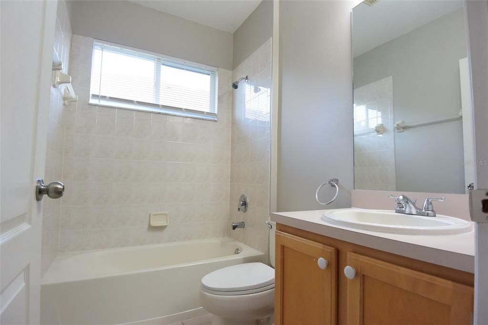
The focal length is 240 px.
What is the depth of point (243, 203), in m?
2.358
